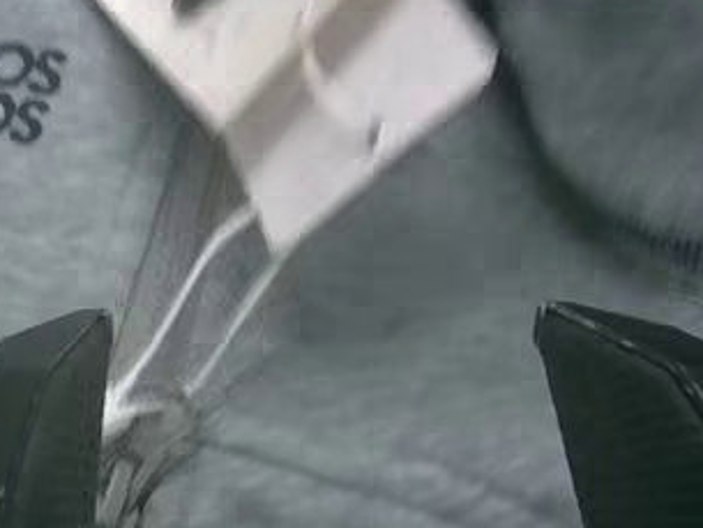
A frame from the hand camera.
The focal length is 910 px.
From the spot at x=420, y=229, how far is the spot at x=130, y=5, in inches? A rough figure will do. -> 3 in
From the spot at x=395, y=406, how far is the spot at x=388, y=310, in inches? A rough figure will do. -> 1 in
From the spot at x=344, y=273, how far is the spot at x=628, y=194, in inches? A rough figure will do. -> 2 in
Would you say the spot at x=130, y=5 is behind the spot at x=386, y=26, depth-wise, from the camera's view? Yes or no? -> yes
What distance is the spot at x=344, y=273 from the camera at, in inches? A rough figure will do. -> 7 in
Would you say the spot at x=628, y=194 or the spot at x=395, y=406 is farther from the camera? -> the spot at x=628, y=194
